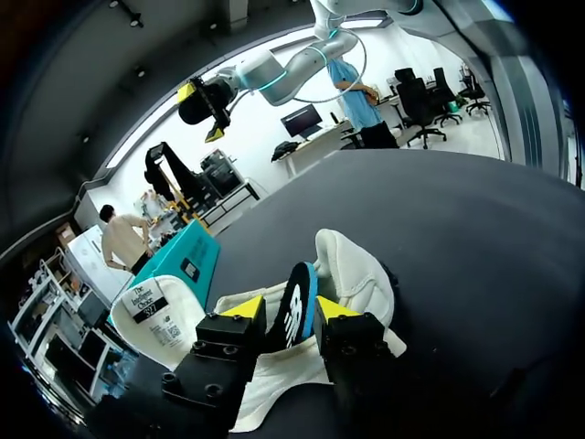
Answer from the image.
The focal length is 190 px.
the shoe at (352,269) observed depth ... 0.11m
farther from lens, point (391,230) or point (322,120) ... point (322,120)
distance from camera to point (250,197) ... 3.05m
deeper of point (419,111) and point (335,135) ... point (335,135)
